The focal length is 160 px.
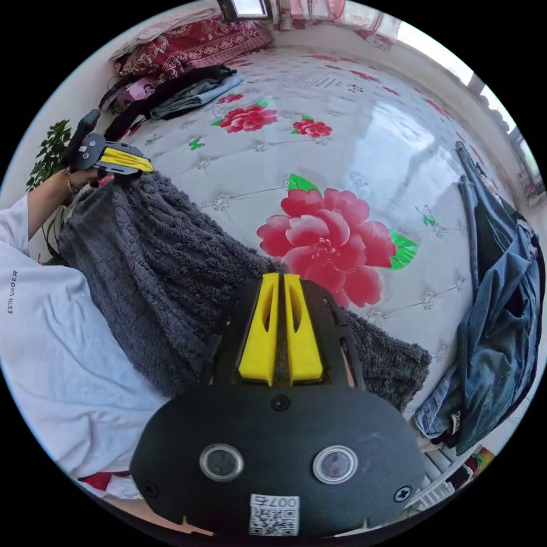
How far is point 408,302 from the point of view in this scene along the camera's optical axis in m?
0.192

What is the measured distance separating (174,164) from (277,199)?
260mm

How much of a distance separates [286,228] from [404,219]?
20.1cm

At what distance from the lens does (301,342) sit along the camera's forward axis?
7.1 cm

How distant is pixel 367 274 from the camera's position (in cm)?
20.2

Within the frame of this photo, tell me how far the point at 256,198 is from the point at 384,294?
236 millimetres

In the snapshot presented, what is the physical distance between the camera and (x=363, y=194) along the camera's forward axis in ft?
0.705

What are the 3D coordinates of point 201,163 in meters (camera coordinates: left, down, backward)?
(0.145, -0.228, -0.247)

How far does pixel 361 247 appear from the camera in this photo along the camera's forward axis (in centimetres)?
20.6

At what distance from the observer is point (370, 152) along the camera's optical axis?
223mm

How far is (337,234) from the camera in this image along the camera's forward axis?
0.692 feet

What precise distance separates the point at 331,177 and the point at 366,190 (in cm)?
6.2

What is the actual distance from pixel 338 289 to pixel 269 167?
8.81 inches

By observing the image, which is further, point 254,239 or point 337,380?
point 254,239

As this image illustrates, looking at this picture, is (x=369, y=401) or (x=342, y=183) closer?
(x=369, y=401)

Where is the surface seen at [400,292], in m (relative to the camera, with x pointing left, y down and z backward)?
(-0.183, 0.017, -0.195)

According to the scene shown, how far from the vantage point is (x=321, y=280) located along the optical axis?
0.676 feet

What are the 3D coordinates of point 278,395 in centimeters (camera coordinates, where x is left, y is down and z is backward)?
(-0.1, 4.0, -4.7)

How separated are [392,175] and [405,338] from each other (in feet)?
0.939

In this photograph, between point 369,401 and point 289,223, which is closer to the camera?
point 369,401

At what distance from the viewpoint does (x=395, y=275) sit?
0.198 m
